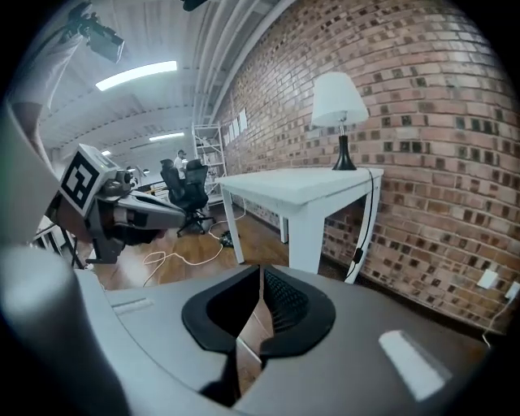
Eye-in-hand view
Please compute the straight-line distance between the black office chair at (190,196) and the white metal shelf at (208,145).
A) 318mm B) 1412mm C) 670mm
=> B
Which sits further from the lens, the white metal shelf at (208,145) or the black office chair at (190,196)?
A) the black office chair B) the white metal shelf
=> B
